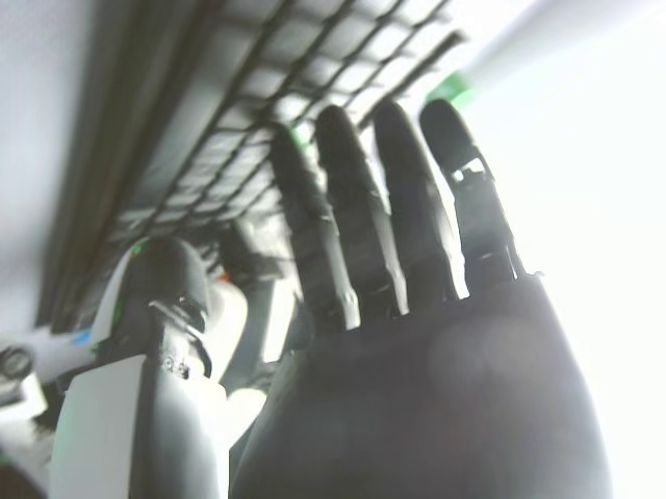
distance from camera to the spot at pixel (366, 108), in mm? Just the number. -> 173
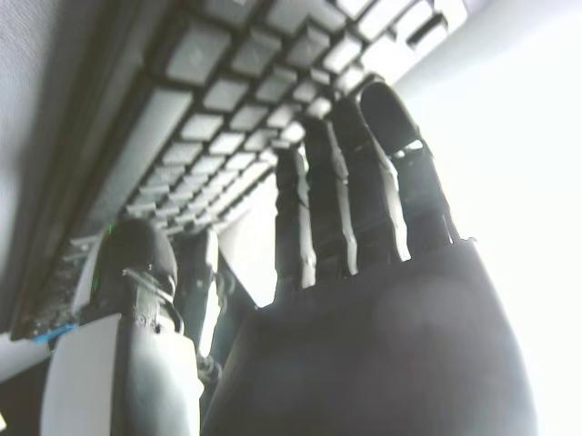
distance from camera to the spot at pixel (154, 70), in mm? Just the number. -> 91
